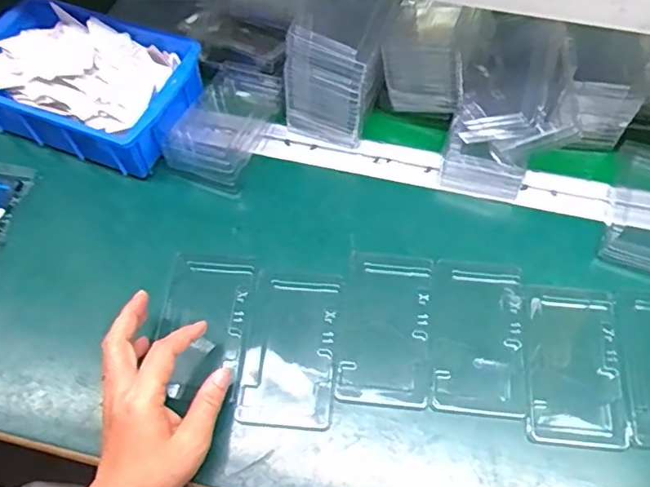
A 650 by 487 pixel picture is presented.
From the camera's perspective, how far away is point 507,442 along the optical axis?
439mm

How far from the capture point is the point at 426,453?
0.439 m

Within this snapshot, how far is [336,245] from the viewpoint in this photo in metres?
0.516

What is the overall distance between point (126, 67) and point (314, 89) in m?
0.178

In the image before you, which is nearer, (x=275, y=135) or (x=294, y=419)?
(x=294, y=419)

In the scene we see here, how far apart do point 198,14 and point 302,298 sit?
32.6cm

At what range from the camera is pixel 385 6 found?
51.3cm

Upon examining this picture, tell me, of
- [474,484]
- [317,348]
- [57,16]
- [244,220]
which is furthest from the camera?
[57,16]

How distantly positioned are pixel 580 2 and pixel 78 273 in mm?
460

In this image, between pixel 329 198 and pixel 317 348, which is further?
pixel 329 198

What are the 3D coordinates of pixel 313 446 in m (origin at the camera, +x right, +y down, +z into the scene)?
(-0.008, 0.155, 0.443)

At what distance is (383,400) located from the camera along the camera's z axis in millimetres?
455

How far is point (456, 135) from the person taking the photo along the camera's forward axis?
1.706 feet

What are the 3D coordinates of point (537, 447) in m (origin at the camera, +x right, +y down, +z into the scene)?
(0.162, 0.156, 0.437)

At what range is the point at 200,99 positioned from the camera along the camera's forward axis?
58.7cm

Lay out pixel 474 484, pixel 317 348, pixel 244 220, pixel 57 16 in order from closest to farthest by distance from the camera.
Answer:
pixel 474 484 → pixel 317 348 → pixel 244 220 → pixel 57 16

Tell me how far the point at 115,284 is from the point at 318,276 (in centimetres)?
18.2

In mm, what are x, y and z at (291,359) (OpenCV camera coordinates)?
(-27, 94, 472)

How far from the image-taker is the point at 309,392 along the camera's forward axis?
0.459 metres

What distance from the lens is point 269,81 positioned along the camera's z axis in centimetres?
58.0

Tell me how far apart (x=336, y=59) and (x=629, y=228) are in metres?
0.298

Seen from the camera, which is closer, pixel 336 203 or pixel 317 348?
pixel 317 348

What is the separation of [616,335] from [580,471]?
0.370 ft
